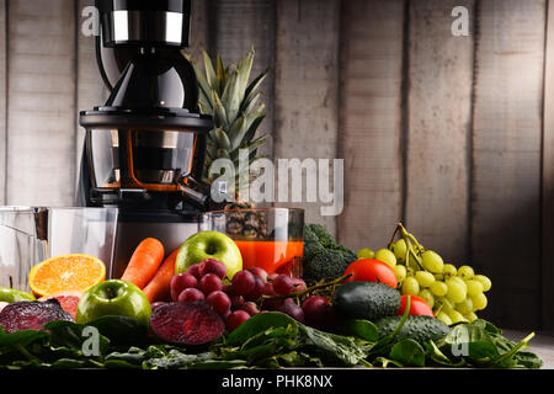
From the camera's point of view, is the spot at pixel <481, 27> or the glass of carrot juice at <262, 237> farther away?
Probably the spot at pixel <481, 27>.
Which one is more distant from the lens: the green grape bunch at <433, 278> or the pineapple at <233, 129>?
I'd go with the pineapple.
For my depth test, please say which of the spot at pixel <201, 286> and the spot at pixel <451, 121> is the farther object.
the spot at pixel <451, 121>
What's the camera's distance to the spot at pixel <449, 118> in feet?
5.0ft, roughly.
